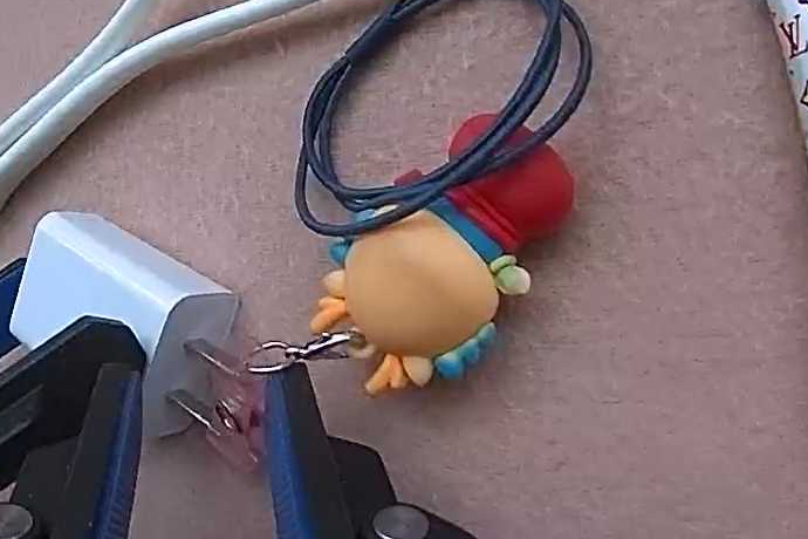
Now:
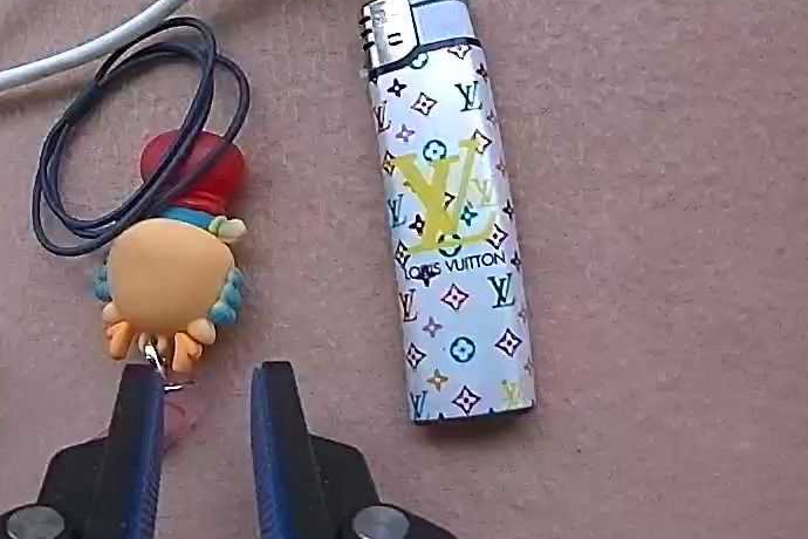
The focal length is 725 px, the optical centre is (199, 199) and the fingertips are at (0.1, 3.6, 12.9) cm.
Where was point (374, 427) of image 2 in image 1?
[779, 435]
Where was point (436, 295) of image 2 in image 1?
out of view
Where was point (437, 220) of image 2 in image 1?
out of view
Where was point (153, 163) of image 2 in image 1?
[488, 103]
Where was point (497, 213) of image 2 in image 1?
out of view
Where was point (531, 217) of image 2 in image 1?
out of view
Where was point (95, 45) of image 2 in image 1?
out of view
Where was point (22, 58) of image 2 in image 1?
out of view
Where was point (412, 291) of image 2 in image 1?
out of view
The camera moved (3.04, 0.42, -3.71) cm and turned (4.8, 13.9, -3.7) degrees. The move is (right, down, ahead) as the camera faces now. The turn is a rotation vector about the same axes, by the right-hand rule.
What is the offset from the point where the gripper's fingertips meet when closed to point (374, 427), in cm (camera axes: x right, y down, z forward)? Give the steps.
In image 1: (779, 435)
Lens distortion: too large to triangulate
Estimated depth ≈ 12.9 cm
Right of the camera ≈ 3.3 cm
Down from the camera ≈ 4.3 cm
From the fingertips = (right, down, depth) − fingertips = (3.3, 4.3, 12.9) − (0.1, 3.6, 12.9) = (3.2, 0.7, 0.0) cm
Between the fingers? maybe
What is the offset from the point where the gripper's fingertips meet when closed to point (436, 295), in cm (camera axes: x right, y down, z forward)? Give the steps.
In image 1: out of view, so can't triangulate
Estimated depth ≈ 11.7 cm
Right of the camera ≈ 4.0 cm
Down from the camera ≈ 1.6 cm
From the fingertips = (right, down, depth) − fingertips = (4.0, 1.6, 11.7) − (0.1, 3.6, 12.9) = (3.9, -2.0, -1.2) cm
Between the fingers? no
